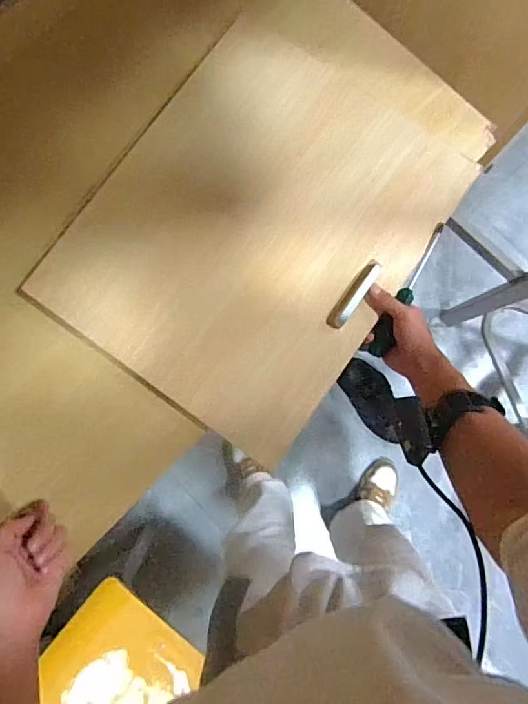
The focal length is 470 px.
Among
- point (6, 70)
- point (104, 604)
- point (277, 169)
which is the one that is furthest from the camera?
point (104, 604)

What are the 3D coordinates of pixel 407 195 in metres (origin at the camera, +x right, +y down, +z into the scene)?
(0.195, -0.213, 0.629)

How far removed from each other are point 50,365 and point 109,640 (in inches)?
21.82

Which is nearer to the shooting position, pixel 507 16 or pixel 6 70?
pixel 507 16

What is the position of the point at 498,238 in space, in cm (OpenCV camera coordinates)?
(68.2, -33.2, 135.5)

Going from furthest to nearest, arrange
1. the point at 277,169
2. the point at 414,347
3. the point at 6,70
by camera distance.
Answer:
1. the point at 6,70
2. the point at 277,169
3. the point at 414,347

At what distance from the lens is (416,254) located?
2.042ft

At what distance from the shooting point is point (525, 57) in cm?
62.8

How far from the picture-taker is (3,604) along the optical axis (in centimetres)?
43.9

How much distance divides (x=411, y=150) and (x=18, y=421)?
0.645 metres

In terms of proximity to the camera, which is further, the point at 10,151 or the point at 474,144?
the point at 10,151

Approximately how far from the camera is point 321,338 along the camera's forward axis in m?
0.614

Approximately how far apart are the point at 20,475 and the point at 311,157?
22.61 inches

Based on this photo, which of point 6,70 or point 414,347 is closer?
point 414,347

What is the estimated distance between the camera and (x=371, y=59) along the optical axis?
2.114 feet

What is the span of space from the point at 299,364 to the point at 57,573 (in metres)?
0.350

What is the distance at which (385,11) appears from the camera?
70.6cm

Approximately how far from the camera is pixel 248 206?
0.631 meters

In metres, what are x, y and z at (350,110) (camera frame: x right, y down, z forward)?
(0.119, -0.335, 0.636)

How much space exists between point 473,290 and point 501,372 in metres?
0.306

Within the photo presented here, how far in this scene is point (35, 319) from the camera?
2.082ft

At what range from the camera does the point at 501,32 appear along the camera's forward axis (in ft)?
2.065

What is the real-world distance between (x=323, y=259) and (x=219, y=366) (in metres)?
0.199
